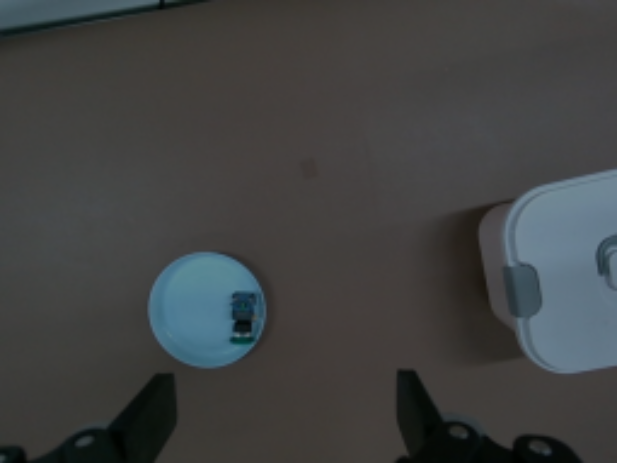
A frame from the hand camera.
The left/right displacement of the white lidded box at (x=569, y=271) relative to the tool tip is 32.0 centimetres right.
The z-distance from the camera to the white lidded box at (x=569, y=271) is 44.5 centimetres.
